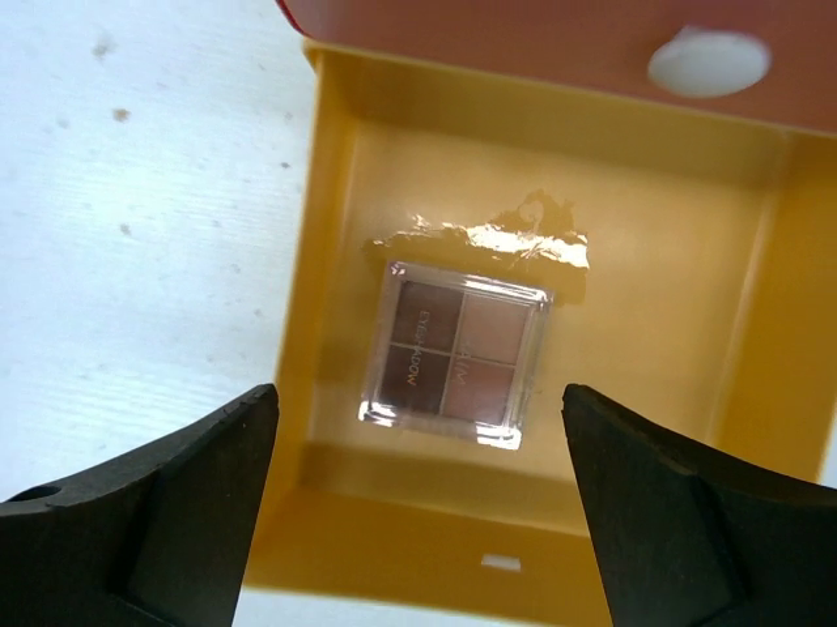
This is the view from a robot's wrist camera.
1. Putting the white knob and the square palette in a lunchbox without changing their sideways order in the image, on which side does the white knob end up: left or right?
right
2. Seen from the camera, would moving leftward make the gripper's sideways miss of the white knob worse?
yes
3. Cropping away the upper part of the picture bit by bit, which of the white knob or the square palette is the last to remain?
the square palette
